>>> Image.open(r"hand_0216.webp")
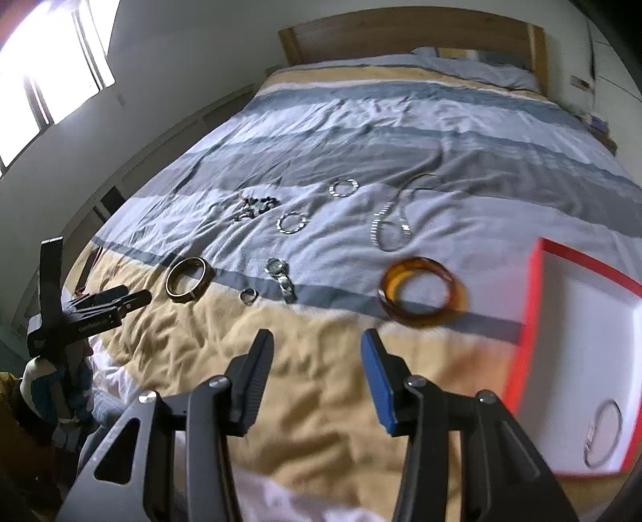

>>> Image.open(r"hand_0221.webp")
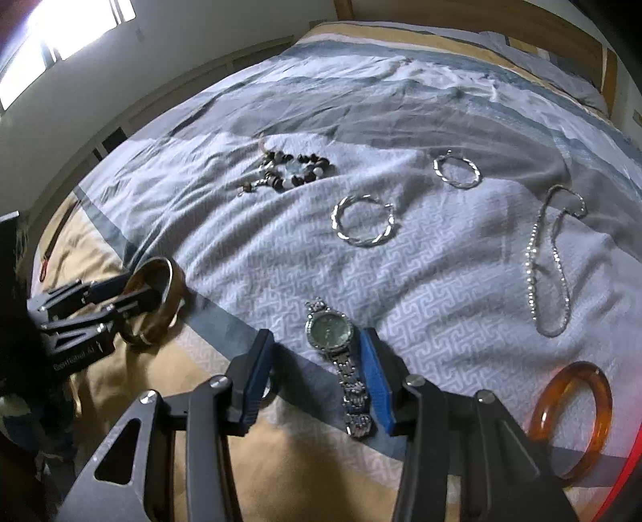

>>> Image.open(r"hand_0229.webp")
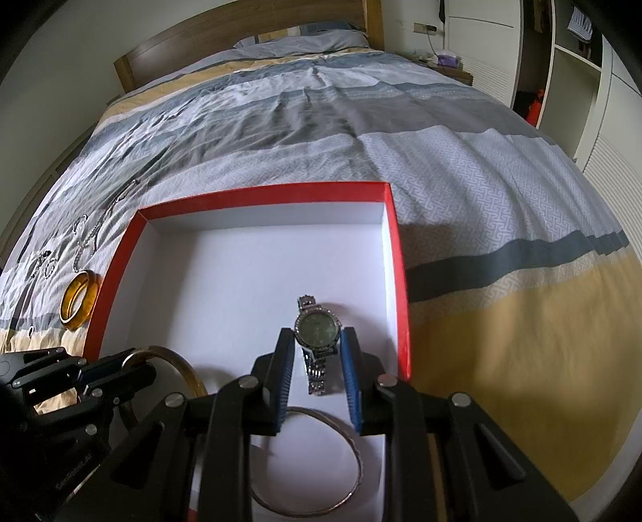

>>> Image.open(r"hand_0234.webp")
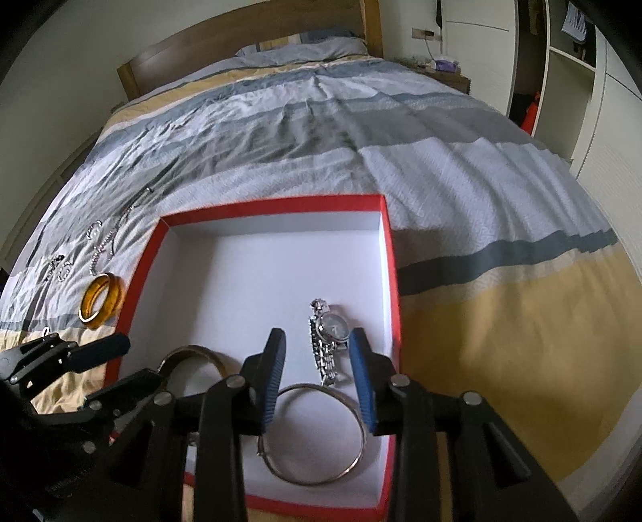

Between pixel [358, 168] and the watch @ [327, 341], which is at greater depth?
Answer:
Pixel [358, 168]
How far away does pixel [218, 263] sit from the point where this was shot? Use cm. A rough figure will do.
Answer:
21 cm
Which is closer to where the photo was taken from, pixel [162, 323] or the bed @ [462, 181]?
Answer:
Pixel [162, 323]
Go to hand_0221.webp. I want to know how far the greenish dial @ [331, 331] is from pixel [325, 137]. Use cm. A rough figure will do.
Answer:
19 cm
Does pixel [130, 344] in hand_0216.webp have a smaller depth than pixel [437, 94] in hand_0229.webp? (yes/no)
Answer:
Yes
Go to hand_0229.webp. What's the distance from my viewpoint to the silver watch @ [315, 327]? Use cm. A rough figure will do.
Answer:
12 cm
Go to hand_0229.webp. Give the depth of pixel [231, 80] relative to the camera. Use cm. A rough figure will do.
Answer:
67 cm
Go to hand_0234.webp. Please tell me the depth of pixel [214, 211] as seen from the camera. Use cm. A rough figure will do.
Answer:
19 cm
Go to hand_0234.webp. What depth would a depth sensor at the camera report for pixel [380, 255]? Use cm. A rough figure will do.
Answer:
18 cm
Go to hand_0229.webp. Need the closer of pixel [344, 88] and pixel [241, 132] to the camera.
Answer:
Pixel [241, 132]
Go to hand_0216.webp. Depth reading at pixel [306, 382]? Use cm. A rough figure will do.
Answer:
19 cm
